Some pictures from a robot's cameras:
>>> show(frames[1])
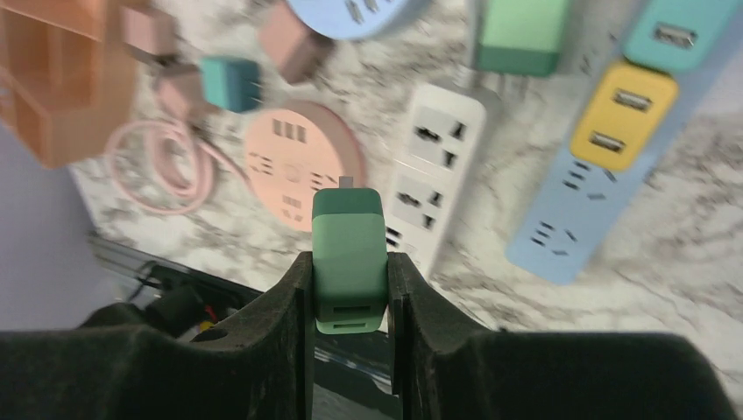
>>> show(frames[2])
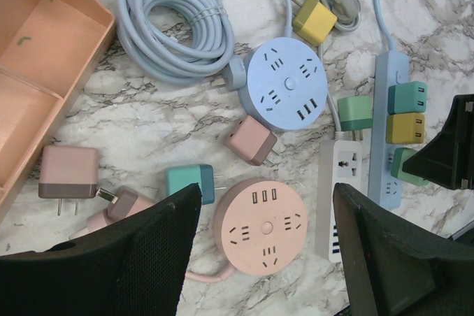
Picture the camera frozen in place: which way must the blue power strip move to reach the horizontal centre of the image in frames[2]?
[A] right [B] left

[B]

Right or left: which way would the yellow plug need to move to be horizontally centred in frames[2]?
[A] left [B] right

[A]

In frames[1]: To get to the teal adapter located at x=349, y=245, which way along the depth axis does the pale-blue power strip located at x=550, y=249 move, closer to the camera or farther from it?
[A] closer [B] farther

[A]

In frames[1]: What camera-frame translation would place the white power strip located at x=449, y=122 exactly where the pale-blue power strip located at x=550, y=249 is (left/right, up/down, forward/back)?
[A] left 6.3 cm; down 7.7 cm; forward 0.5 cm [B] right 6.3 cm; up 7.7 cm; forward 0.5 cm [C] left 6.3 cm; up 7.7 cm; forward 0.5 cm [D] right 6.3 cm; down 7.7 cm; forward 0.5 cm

[D]

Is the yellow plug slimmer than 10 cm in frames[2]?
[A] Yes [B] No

[A]

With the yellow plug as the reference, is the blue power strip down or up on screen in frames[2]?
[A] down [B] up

[A]

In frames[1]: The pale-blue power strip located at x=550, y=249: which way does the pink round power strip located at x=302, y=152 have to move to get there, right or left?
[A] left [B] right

[B]

